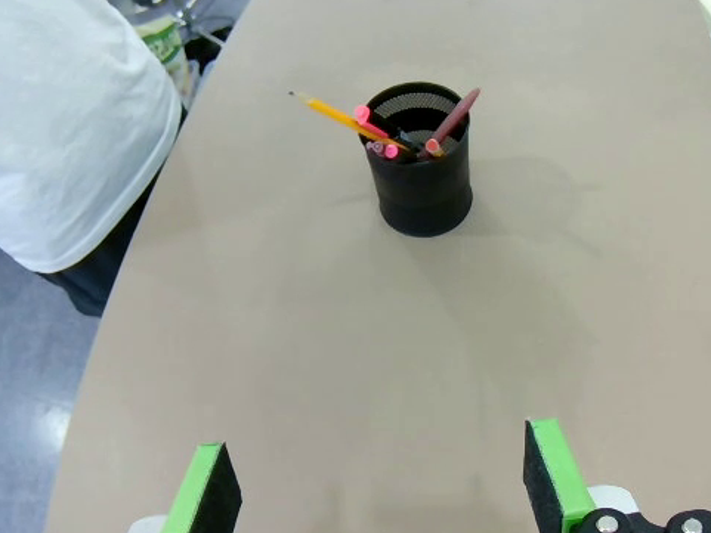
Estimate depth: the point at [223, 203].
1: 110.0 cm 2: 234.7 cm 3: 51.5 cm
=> 3
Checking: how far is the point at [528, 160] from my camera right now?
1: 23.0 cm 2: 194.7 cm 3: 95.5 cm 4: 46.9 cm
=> 4
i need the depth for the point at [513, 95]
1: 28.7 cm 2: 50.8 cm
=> 2
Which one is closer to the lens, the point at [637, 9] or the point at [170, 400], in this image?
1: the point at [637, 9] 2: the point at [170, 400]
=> 2
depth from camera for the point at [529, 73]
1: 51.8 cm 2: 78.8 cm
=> 1
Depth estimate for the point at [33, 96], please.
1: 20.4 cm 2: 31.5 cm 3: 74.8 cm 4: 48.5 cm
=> 4
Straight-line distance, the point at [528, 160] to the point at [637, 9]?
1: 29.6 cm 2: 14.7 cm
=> 1
